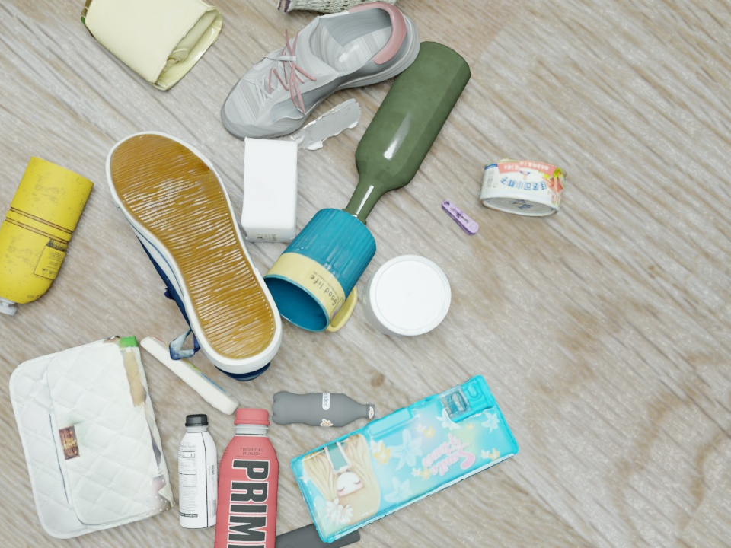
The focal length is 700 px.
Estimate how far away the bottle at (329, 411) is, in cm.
75.3
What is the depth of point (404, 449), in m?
0.72
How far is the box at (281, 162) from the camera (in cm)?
74.1
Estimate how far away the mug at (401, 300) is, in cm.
72.9
